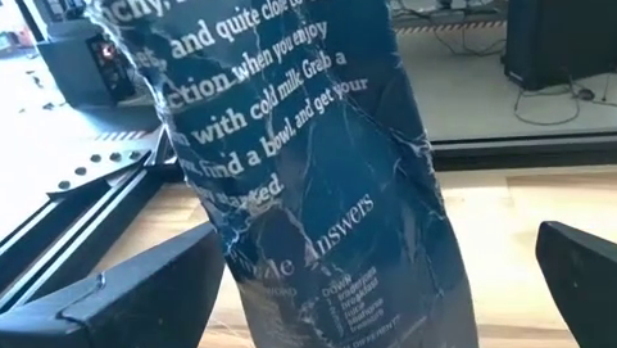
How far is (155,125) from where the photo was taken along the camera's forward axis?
259.1cm

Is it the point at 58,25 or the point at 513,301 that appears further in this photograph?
the point at 58,25

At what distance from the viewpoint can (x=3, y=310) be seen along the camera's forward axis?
0.848ft

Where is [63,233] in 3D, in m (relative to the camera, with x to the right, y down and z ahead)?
(-0.184, 0.044, 0.331)

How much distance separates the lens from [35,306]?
0.07 meters

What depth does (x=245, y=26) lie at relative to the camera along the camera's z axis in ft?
0.21

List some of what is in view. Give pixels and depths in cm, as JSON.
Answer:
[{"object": "crumpled blue cereal box", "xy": [318, 162], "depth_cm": 8.0}]

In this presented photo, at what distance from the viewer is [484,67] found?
245.0cm

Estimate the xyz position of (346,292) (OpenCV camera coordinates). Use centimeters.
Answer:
(0.8, 2.5, 8.8)

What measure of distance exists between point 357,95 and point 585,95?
7.719 feet

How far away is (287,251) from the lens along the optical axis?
0.257ft

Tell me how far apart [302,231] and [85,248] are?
0.865ft

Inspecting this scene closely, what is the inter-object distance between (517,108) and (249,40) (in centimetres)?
220.5

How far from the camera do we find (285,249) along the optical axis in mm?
78

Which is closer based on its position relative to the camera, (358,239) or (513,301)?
(358,239)

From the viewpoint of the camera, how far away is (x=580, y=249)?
85 mm

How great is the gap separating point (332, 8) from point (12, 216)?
1.184 feet

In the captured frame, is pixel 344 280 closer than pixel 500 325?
Yes
